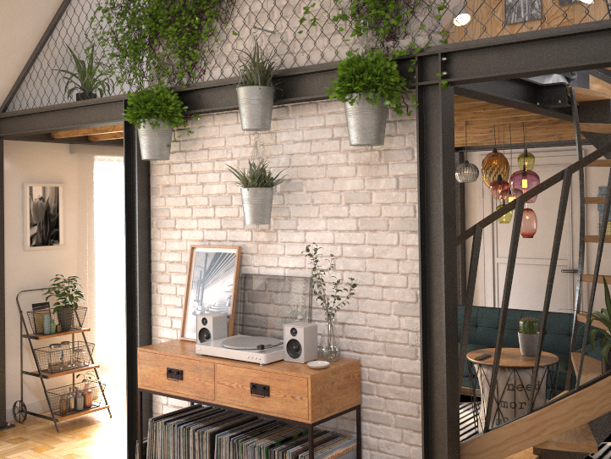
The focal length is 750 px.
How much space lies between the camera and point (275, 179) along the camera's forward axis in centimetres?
431

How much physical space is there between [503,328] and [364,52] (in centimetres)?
157

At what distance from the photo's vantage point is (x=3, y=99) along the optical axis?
5936mm

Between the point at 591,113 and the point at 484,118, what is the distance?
75 cm

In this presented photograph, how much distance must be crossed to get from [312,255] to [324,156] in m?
0.55

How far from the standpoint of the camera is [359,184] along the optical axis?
3.96m

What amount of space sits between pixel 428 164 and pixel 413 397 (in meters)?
1.17

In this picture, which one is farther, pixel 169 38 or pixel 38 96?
pixel 38 96

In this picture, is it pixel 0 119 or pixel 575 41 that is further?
pixel 0 119

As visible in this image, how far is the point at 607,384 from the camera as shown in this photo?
3442 mm

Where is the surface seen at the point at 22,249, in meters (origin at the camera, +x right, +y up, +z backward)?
(-2.42, -0.17, -6.45)

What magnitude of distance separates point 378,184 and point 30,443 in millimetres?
3622

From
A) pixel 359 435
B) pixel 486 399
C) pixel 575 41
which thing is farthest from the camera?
pixel 486 399

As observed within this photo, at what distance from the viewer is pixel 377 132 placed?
3631 millimetres

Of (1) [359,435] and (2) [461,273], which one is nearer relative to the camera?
(1) [359,435]

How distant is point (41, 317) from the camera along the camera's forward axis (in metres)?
6.41

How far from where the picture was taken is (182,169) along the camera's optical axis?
4.78 meters

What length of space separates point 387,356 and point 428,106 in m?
1.30

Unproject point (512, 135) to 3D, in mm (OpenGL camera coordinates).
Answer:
(1943, 878, -6983)

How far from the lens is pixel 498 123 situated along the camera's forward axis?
5736 mm

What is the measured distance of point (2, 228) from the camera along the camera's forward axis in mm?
6124

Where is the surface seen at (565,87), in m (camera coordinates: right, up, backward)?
(1.60, 0.87, -4.55)

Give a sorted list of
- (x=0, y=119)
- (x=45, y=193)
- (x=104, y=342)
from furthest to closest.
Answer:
(x=104, y=342) > (x=45, y=193) > (x=0, y=119)
